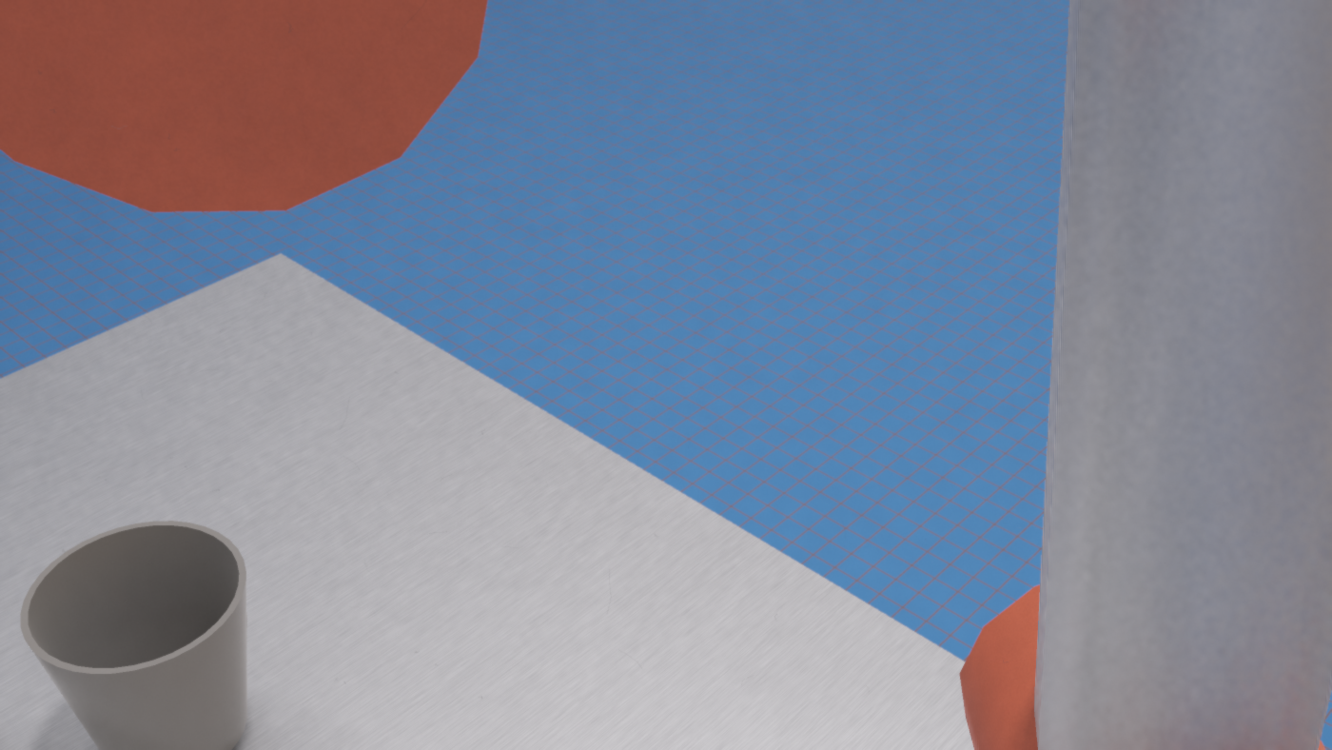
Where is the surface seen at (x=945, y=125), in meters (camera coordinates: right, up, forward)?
(0.642, 0.574, 3.258)

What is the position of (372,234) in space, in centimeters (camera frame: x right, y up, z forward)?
(-59.0, 28.2, 285.2)

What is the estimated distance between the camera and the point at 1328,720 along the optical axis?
1832 mm

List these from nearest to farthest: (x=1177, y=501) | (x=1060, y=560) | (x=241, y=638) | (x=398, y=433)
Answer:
(x=1177, y=501) → (x=1060, y=560) → (x=241, y=638) → (x=398, y=433)

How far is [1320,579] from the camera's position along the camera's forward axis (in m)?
0.340

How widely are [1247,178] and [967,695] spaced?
9.92 inches

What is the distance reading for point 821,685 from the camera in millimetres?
670

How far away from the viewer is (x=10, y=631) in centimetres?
69.9

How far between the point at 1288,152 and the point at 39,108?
0.225m

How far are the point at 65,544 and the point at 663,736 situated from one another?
342 millimetres

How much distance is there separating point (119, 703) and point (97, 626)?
2.79 inches

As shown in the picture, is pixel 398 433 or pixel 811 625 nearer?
pixel 811 625

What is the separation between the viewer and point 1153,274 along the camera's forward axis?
0.982 feet

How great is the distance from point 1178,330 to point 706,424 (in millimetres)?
2042

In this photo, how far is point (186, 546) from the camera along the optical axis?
64.0cm

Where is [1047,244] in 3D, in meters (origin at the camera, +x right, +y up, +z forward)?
(0.758, 0.260, 2.819)

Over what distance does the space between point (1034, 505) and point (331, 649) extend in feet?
5.433

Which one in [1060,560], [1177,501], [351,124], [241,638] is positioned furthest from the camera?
[241,638]

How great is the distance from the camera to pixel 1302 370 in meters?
0.300

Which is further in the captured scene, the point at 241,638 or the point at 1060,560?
the point at 241,638

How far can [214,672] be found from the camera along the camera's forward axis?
1.957ft

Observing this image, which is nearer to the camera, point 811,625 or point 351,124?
point 351,124

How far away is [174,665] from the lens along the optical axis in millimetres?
574
